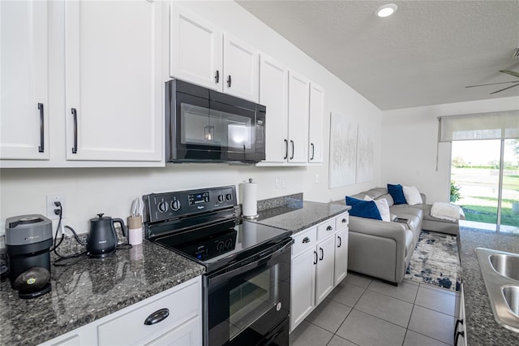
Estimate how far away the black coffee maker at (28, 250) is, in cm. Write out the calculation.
Endpoints: (30, 214), (29, 298)
True span ≈ 29.8 cm
Span in the image = √((30 − 29)² + (298 − 214)²) = 84 px
Focal length ≈ 240 px
Depth = focal length × true span ÷ span in the image = 240 × 29.8 ÷ 84 = 85.1 cm
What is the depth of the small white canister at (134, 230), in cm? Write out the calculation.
Endpoints: (134, 215), (136, 245)
True span ≈ 16.6 cm
Span in the image = √((136 − 134)² + (245 − 215)²) = 30 px
Depth = focal length × true span ÷ span in the image = 240 × 16.6 ÷ 30 = 132.8 cm
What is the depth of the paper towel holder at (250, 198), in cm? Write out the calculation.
Endpoints: (249, 178), (250, 219)
True span ≈ 34.7 cm
Span in the image = √((250 − 249)² + (219 − 178)²) = 41 px
Depth = focal length × true span ÷ span in the image = 240 × 34.7 ÷ 41 = 203.1 cm
